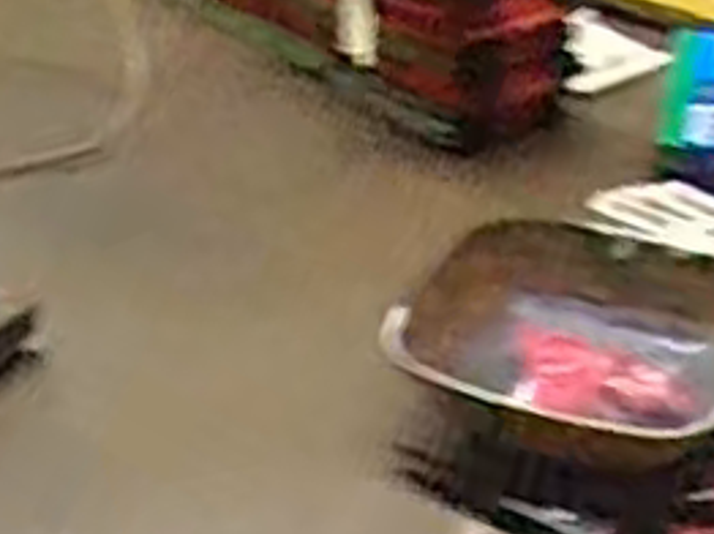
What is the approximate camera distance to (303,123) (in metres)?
0.82

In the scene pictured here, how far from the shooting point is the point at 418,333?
0.61m

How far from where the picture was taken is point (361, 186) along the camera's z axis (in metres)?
0.81

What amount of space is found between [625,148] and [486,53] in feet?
0.36

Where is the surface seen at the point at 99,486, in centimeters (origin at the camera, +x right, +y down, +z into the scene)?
(-9.5, 8.0, 58.5)

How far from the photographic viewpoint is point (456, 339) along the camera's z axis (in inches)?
24.16

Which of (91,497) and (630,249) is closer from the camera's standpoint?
(91,497)

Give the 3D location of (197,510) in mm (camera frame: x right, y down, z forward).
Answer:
(-58, 88, 580)

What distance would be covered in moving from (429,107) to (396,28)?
46 mm

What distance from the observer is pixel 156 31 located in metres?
0.86

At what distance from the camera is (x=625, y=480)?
56.5 cm

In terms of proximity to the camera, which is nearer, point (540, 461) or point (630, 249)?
point (540, 461)

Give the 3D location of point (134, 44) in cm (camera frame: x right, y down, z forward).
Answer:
(-12.2, -12.2, 86.2)

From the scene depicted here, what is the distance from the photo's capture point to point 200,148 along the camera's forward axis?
82.7 cm

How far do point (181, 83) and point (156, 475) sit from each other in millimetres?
306

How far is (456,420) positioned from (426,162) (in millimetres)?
251

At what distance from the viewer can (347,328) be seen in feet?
2.26

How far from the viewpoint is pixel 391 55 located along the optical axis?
81.2 cm

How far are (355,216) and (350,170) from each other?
24 millimetres

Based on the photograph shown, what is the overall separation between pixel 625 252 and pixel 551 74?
6.60 inches
